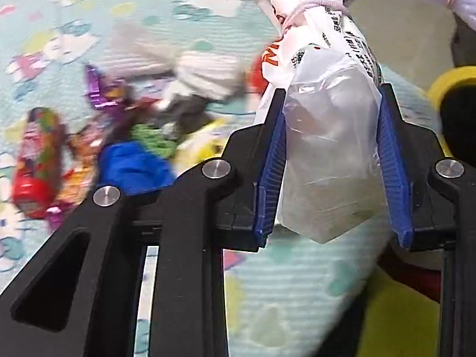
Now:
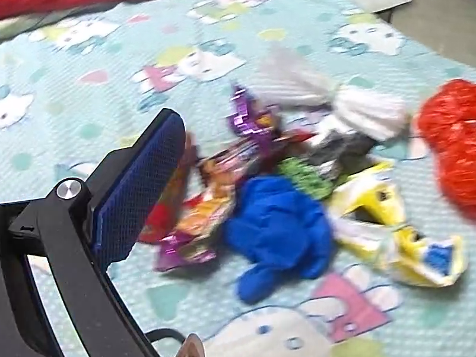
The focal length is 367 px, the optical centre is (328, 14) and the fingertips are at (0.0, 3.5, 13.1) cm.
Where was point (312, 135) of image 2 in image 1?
[158, 100]
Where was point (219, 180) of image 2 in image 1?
[84, 152]
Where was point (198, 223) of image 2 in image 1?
[73, 192]
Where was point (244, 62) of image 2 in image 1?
[98, 40]
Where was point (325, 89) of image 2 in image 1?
[167, 58]
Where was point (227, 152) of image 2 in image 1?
[88, 126]
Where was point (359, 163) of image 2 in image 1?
[198, 121]
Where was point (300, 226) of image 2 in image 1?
[151, 182]
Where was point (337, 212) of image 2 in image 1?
[181, 167]
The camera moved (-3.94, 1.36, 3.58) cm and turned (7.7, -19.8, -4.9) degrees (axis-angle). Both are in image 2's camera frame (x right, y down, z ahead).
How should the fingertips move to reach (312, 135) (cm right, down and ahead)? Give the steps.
In image 1: (158, 100)
Lens distortion: too large to triangulate
Depth: about 26.8 cm
Right of the camera: about -1.2 cm
Down from the camera: about 9.2 cm
Offset = (right, down, depth) - fingertips = (-1.2, 9.2, 26.8) - (0.0, 3.5, 13.1) = (-1.2, 5.7, 13.7) cm
Between the fingers? no
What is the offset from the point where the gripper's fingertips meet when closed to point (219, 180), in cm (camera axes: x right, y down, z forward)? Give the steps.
In image 1: (84, 152)
Lens distortion: too large to triangulate
Depth: about 21.5 cm
Right of the camera: about -7.1 cm
Down from the camera: about 10.9 cm
Offset = (right, down, depth) - fingertips = (-7.1, 10.9, 21.5) - (0.0, 3.5, 13.1) = (-7.1, 7.4, 8.4) cm
Between the fingers? no
